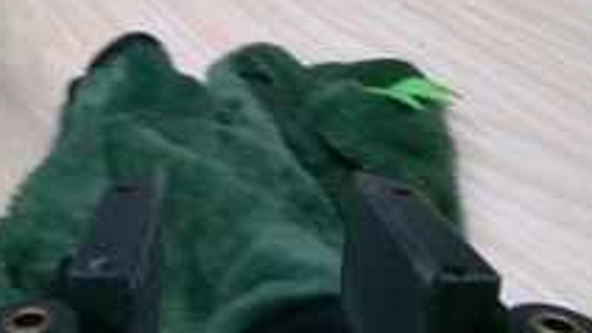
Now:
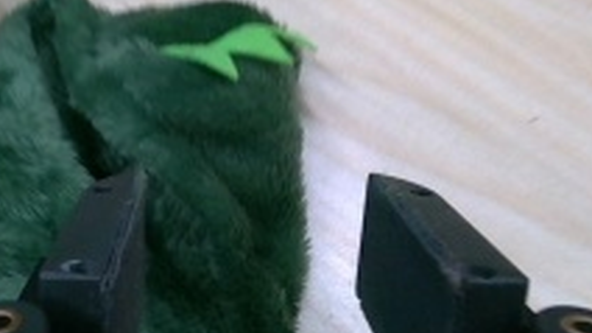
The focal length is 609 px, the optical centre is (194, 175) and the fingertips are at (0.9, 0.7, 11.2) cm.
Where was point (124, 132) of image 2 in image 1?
[349, 140]
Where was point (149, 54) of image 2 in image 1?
[358, 89]
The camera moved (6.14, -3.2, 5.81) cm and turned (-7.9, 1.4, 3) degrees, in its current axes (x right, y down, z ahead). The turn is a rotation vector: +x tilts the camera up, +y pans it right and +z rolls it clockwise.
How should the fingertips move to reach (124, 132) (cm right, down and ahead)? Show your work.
Match in image 1: (349, 140)
Lens distortion: small
Without the rotation = (349, 140) rotated by (7.9, -1.4, -3) degrees = (332, 47)
Parallax in x = 332 - 124 = 208 px
Pixels from centre = 332 - 194 = 138 px
Depth = (focal length * move right - pixels from centre * move ahead) / parallax = (609 * 6.14 - 138 * 5.81) / 208 = (3739.26 - 801.78) / 208 = 2937.48 / 208 = 14.1 cm
Right of the camera = (x - centre x) * depth / focal length = (124 - 194) * 14.1 / 609 = -1.6 cm
Down from the camera = (y - centre y) * depth / focal length = (132 - 175) * 14.1 / 609 = -1.0 cm
Offset = (right, down, depth) - fingertips = (-1.6, -1.0, 14.1) - (0.9, 0.7, 11.2) = (-2.5, -1.7, 2.9) cm
Between the fingers? no
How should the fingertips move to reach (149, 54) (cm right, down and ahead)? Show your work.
Match in image 1: (358, 89)
Lens distortion: small
Without the rotation = (358, 89) rotated by (7.9, -1.4, -3) degrees = (340, -6)
Parallax in x = 340 - 149 = 191 px
Pixels from centre = 340 - 194 = 146 px
Depth = (focal length * move right - pixels from centre * move ahead) / parallax = (609 * 6.14 - 146 * 5.81) / 191 = (3739.26 - 848.26) / 191 = 2891 / 191 = 15.1 cm
Right of the camera = (x - centre x) * depth / focal length = (149 - 194) * 15.1 / 609 = -1.1 cm
Down from the camera = (y - centre y) * depth / focal length = (54 - 175) * 15.1 / 609 = -3.0 cm
Offset = (right, down, depth) - fingertips = (-1.1, -3.0, 15.1) - (0.9, 0.7, 11.2) = (-2.0, -3.7, 3.9) cm
Between the fingers? no
